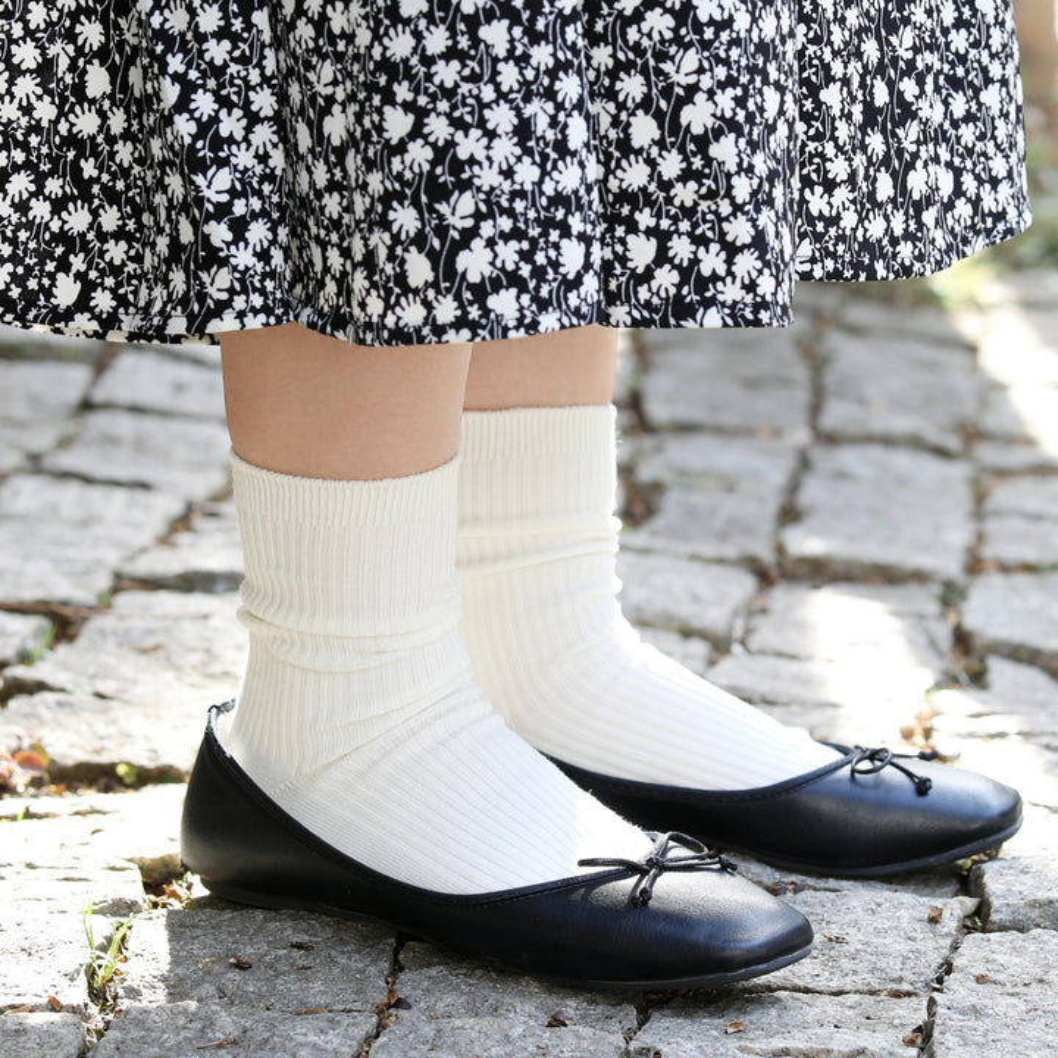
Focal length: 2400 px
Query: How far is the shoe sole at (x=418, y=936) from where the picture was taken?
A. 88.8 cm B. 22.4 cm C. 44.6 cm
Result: A
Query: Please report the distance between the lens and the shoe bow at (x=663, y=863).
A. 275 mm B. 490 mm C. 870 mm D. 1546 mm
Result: C
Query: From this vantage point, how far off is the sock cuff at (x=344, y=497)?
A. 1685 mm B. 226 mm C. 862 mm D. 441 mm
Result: C
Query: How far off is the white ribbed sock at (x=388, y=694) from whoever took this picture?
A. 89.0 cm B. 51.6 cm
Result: A
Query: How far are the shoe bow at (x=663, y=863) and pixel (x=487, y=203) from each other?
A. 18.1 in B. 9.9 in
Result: B
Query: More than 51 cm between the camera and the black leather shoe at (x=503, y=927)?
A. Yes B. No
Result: A
